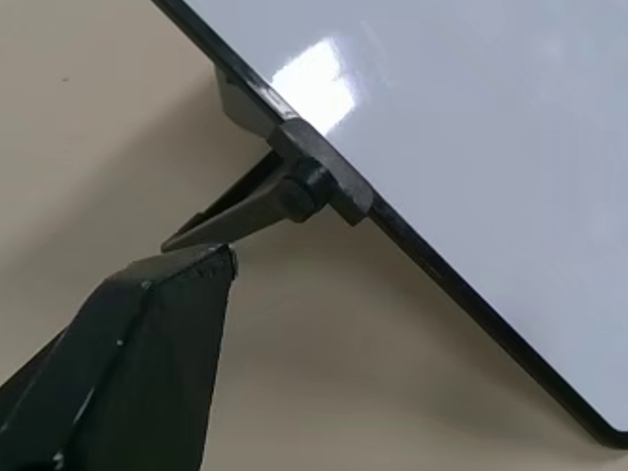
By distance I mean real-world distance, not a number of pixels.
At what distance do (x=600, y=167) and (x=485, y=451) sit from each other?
0.321 feet

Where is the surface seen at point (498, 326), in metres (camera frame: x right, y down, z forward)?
(0.051, 0.025, 0.205)

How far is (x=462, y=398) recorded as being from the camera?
0.771 ft

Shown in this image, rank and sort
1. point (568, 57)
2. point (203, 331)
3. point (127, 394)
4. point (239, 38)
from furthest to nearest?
point (568, 57), point (239, 38), point (203, 331), point (127, 394)

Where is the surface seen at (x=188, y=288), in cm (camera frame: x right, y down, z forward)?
(-1.4, 0.6, 8.7)

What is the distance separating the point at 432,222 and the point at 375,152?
0.025 metres

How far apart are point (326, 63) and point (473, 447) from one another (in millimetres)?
122

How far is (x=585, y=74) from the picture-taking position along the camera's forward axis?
0.799 ft

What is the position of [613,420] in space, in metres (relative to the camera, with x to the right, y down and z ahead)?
(0.087, 0.054, 0.209)

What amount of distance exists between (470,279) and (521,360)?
2.7cm

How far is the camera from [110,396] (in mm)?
67

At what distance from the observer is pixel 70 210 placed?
31.6 centimetres

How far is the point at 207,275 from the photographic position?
0.312ft

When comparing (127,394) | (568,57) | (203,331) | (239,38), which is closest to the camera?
(127,394)

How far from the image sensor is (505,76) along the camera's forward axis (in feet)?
0.756

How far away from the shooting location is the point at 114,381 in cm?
6.7

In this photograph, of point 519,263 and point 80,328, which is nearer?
point 80,328

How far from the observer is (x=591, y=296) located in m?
0.219

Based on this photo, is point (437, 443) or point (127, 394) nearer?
point (127, 394)

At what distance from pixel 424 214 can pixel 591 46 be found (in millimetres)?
99

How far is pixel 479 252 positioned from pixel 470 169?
2.5cm

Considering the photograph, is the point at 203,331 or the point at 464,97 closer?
the point at 203,331

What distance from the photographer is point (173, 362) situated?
81 millimetres
